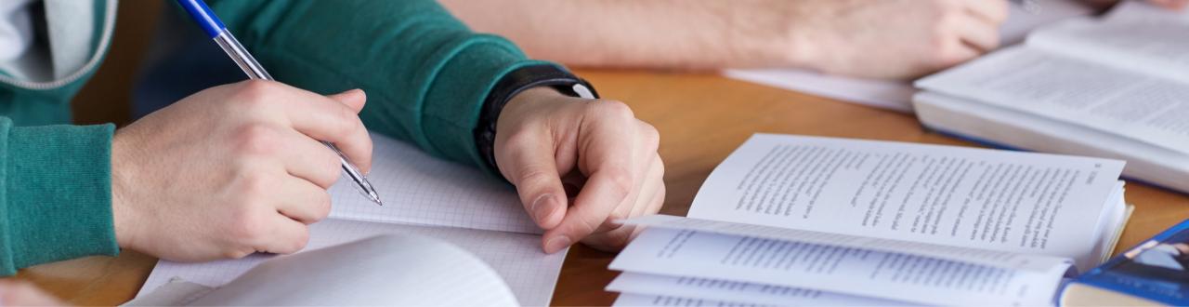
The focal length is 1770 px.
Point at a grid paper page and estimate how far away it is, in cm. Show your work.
Pixel: (431, 194)
Edges: (340, 180), (540, 230)
Span in the image = √((540 - 340)² + (230 - 180)²) = 206 px
Physical span ≈ 10.5 cm
Distance from the camera = focal length · physical span / span in the image = 1770 · 10.5 / 206 = 90.2 cm
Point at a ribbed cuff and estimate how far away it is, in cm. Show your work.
Pixel: (467, 95)
Edges: (440, 153), (495, 37)
Span in the image = √((495 - 440)² + (153 - 37)²) = 128 px
Physical span ≈ 7.0 cm
Distance from the camera = focal length · physical span / span in the image = 1770 · 7.0 / 128 = 96.8 cm
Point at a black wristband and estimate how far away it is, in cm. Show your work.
Pixel: (515, 88)
Edges: (475, 132), (565, 71)
Span in the image = √((565 - 475)² + (132 - 71)²) = 109 px
Physical span ≈ 5.8 cm
Distance from the camera = focal length · physical span / span in the image = 1770 · 5.8 / 109 = 94.2 cm
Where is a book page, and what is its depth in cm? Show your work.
Pixel: (861, 244)
Edges: (629, 219), (1068, 262)
Span in the image = √((1068 - 629)² + (262 - 219)²) = 441 px
Physical span ≈ 19.2 cm
Distance from the camera = focal length · physical span / span in the image = 1770 · 19.2 / 441 = 77.1 cm
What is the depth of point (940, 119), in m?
1.044
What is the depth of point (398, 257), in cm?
73.7
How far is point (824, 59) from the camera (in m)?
1.162
